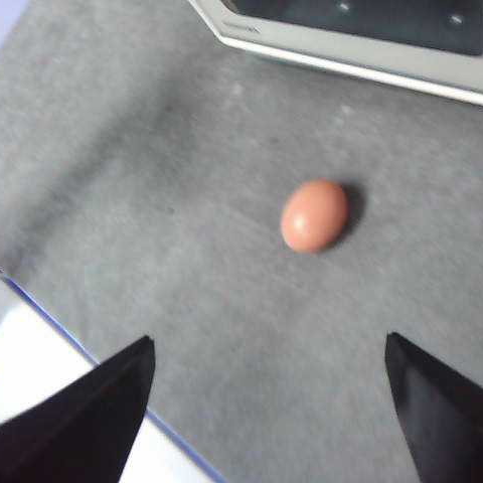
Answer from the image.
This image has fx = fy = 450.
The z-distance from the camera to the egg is 0.329 meters.
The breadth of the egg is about 0.048 meters.
